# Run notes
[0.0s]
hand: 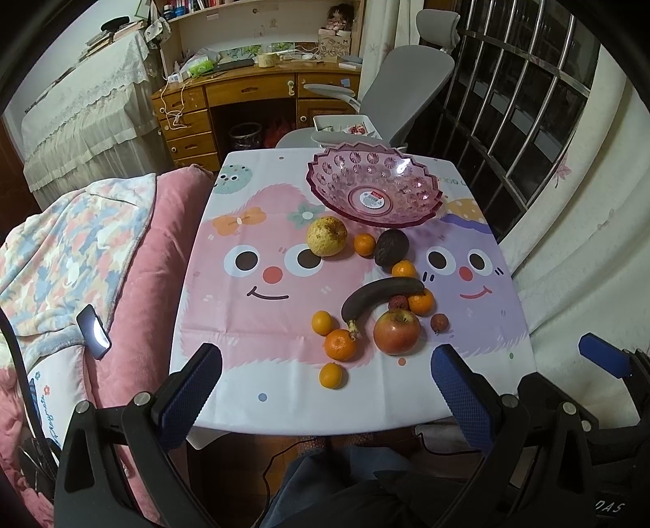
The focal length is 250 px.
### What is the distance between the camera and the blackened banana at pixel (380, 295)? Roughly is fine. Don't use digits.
thirty-eight centimetres

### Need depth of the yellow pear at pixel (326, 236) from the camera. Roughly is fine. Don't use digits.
forty centimetres

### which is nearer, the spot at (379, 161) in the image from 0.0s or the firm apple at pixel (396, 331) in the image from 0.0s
the firm apple at pixel (396, 331) in the image from 0.0s

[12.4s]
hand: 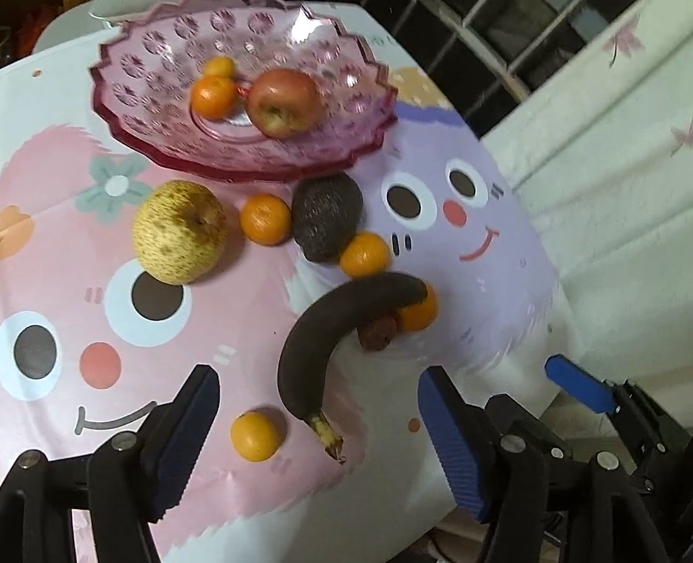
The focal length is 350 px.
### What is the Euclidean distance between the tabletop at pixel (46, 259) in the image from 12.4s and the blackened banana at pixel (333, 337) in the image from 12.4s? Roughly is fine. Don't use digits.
twenty-four centimetres

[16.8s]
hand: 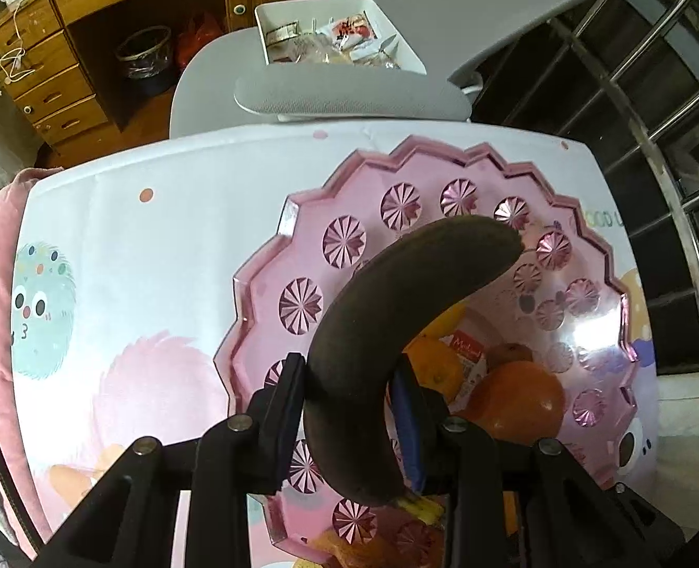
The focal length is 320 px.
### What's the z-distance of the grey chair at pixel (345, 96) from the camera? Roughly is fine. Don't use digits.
twenty-three centimetres

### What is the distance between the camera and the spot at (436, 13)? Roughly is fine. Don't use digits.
thirty-three centimetres

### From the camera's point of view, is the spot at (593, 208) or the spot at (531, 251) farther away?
the spot at (593, 208)

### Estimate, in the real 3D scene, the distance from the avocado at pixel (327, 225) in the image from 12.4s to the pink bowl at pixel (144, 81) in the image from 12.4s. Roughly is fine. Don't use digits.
twenty-two centimetres

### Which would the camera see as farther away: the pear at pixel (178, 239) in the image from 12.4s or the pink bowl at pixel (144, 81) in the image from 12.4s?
the pink bowl

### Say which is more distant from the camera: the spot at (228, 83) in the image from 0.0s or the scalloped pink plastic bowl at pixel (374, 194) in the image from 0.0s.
the spot at (228, 83) in the image from 0.0s

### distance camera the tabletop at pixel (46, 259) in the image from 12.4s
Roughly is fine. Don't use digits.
twenty centimetres

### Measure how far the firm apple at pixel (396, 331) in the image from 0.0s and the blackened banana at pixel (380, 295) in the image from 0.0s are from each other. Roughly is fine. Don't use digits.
seven centimetres

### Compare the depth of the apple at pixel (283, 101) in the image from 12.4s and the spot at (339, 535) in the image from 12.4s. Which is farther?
the apple at pixel (283, 101) in the image from 12.4s

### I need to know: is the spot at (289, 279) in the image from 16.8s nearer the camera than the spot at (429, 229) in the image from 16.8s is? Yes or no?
no

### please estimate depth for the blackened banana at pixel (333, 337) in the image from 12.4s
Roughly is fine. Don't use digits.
twenty-five centimetres

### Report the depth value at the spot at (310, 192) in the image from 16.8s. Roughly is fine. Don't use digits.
fifteen centimetres

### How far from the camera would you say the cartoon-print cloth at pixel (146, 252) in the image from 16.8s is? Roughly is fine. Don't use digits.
twenty centimetres

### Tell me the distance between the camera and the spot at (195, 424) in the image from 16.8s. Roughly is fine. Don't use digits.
eighteen centimetres

